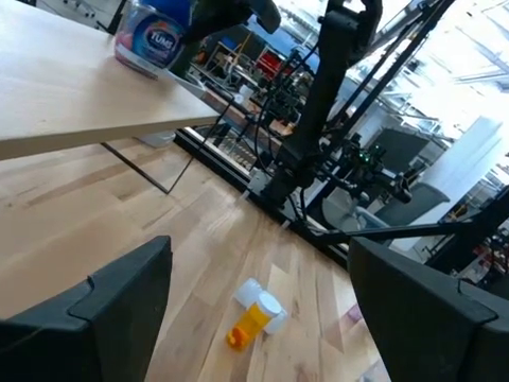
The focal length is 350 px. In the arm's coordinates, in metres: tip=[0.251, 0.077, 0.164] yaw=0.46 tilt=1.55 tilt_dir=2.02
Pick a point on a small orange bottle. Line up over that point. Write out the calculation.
Small orange bottle: pixel (263, 311)
Spot straight below the gripper: below the image
Error right in the image ≈ 0.104 m
Error up in the image ≈ 0.167 m
Image right, in the arm's axes = (cos(yaw), sin(yaw)) = (cos(0.46), sin(0.46)) = (0.896, 0.444)
Image up, in the arm's axes = (-sin(yaw), cos(yaw)) = (-0.444, 0.896)
Move = error right * image right + error up * image up = 0.104 * (0.896, 0.444) + 0.167 * (-0.444, 0.896) = (0.019, 0.196) m
Goal = tip + move = (0.251, 0.077) + (0.019, 0.196) = (0.270, 0.273) m
Length of the move = sqrt(0.019^2 + 0.196^2) = 0.197 m
Already lined up (within 0.02 m)? 0.197 >= 0.02, so no
